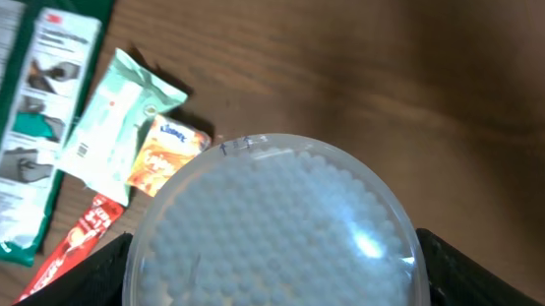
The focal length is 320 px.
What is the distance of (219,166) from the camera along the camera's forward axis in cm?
9.2

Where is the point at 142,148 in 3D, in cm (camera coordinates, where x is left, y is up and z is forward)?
(12.3, 0.5, 30.0)

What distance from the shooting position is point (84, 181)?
0.320 meters

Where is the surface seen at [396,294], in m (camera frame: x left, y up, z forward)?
(-0.031, -0.036, 0.081)

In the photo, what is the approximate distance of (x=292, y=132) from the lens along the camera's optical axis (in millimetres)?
323

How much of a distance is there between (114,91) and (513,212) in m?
0.406

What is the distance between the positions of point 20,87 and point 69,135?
0.070 meters

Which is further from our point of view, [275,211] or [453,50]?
[453,50]

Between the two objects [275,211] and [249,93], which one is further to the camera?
[249,93]

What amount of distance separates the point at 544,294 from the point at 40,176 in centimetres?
50.9

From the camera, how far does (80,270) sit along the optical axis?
0.075 m

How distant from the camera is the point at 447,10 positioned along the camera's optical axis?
0.323 metres

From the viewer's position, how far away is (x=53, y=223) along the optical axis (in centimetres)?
32.7

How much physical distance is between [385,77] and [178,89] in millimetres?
212

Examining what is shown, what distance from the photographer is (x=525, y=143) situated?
0.316 m

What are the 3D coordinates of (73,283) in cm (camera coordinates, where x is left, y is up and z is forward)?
(4.4, -2.9, 7.1)

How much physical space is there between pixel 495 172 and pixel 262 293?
1.065 feet

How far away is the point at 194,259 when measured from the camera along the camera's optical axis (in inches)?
3.29

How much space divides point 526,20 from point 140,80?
393 millimetres

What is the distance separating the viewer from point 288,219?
3.43 inches
